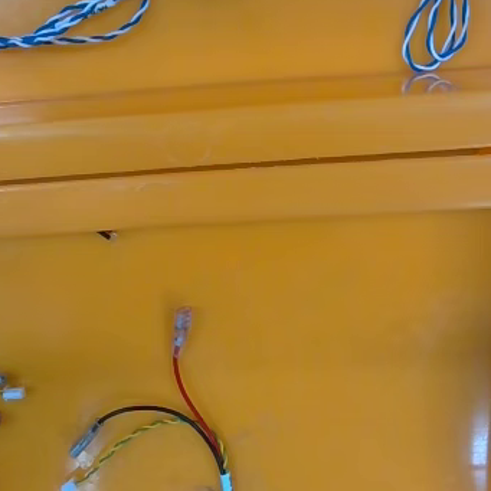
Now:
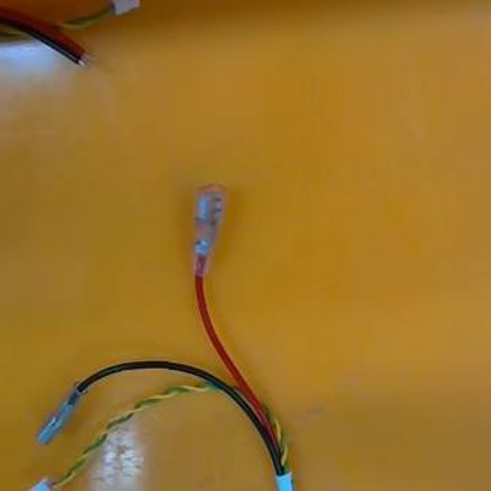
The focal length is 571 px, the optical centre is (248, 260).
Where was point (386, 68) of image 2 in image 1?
[284, 247]
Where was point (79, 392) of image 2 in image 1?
[99, 424]
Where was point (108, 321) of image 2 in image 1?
[119, 382]
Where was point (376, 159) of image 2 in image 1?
[278, 294]
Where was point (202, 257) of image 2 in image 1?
[177, 346]
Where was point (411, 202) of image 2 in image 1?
[298, 318]
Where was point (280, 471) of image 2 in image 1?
[222, 472]
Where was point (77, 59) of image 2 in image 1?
[108, 237]
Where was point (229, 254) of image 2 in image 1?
[194, 344]
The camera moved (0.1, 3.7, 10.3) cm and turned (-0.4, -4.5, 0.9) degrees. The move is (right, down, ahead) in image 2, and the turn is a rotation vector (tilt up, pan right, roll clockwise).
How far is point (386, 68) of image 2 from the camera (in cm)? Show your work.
Same point in image 1: (284, 247)
Lens distortion: small
Corrected for the turn = (284, 247) rotated by (0.4, 4.5, -0.9) degrees = (329, 242)
Disparity in y = 242 − 68 = 174 px
Pixels from centre = 242 − 260 = -18 px
Depth = (focal length × move down − pixels from centre × move ahead) / disparity = (571 × 3.7 − (-18) × 10.3) / 174 = (2112.7 − (-185.4)) / 174 = 2298.1 / 174 = 13.2 cm
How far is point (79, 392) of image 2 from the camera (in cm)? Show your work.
Same point in image 1: (99, 424)
Lens distortion: small
Corrected for the turn = (99, 424) rotated by (0.4, 4.5, -0.9) degrees = (149, 419)
Disparity in x = 149 − 79 = 70 px
Pixels from centre = 149 − 248 = -99 px
Depth = (focal length × move right − pixels from centre × move ahead) / disparity = (571 × 0.1 − (-99) × 10.3) / 70 = (57.1 − (-1019.7)) / 70 = 1076.8 / 70 = 15.4 cm
